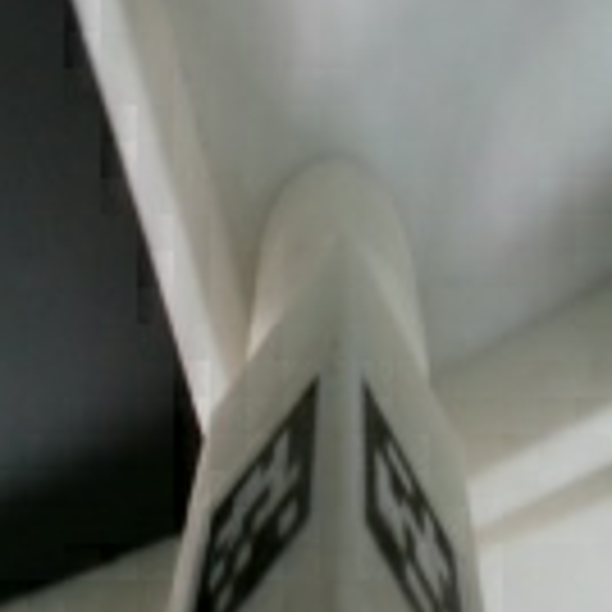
So which is further, point <358, 522> or point <253, 184>?
point <253, 184>
How much distance separates the camera from the white tabletop at <495, 79>? Use mm. Roughly is fine. Leave out the unit.
143
How far from the camera would you say point <244, 276> is? Use mm. Roughly is fine. Leave out the unit.
152
